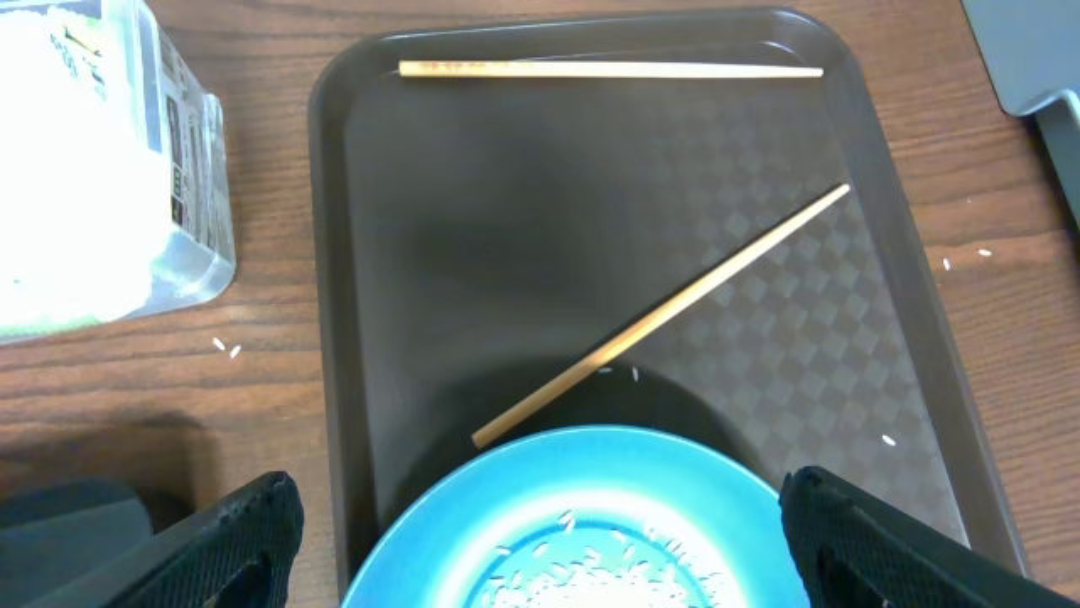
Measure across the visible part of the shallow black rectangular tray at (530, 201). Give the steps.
Real size ≈ 31.3 cm
Opposite edges: (321, 319), (931, 287)
Size in pixels = √((931 - 321)² + (319 - 287)²) = 611 px
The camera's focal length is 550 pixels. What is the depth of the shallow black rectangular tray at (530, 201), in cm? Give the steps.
Depth = focal length × real size / size in pixels = 550 × 31.3 / 611 = 28.2 cm
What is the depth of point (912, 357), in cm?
27.9
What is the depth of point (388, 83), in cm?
29.5
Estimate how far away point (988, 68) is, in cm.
33.3
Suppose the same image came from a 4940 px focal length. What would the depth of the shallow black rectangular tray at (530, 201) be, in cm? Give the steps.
Depth = focal length × real size / size in pixels = 4940 × 31.3 / 611 = 253.1 cm
